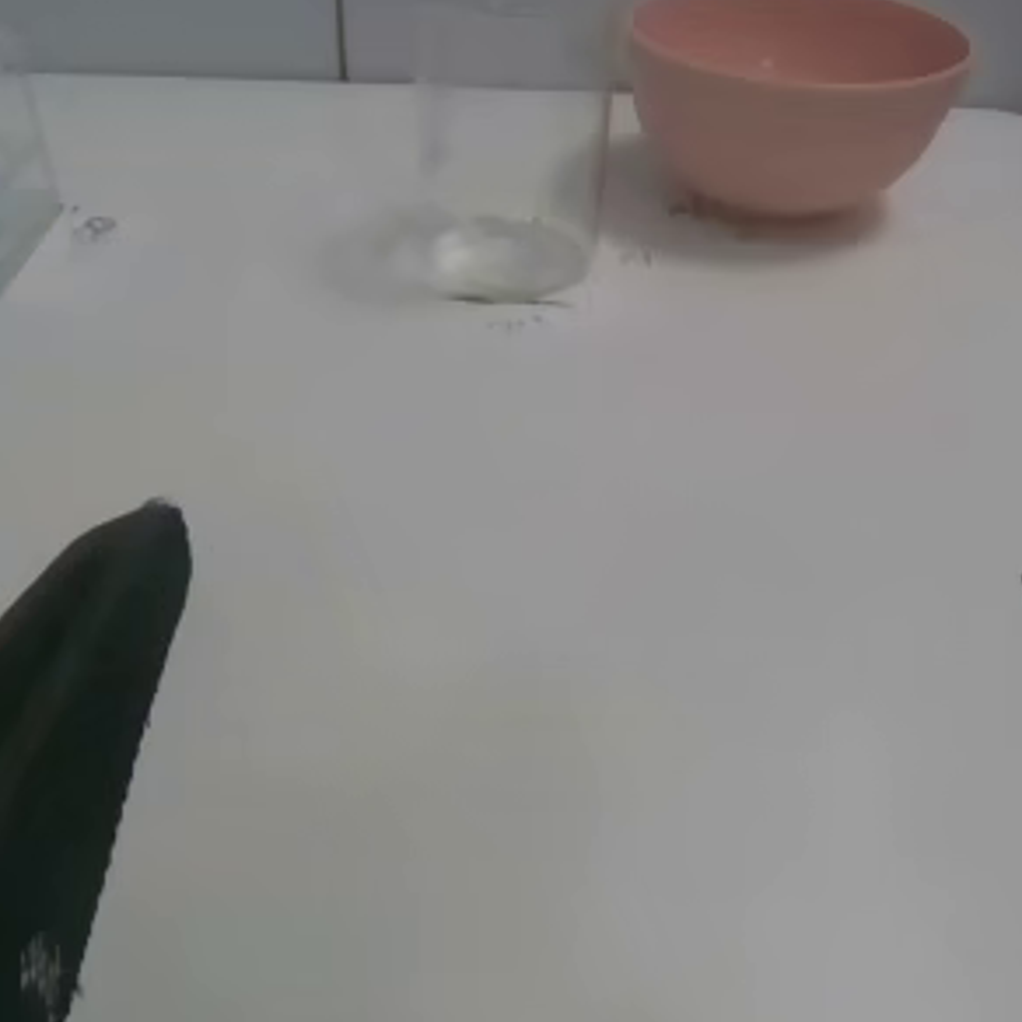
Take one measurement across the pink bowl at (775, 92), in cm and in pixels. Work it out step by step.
Actual span ~ 12.7 cm
Edge pixels: (635, 99), (953, 99)
Apparent span = 953 - 635 = 318 px
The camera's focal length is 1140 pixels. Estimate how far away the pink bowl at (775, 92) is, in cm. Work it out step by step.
Depth = focal length * actual span / apparent span = 1140 * 12.7 / 318 = 45.5 cm
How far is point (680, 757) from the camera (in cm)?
28.1
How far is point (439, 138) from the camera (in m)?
0.42
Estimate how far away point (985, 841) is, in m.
0.26
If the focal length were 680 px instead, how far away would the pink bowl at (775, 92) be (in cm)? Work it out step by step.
Depth = focal length * actual span / apparent span = 680 * 12.7 / 318 = 27.2 cm
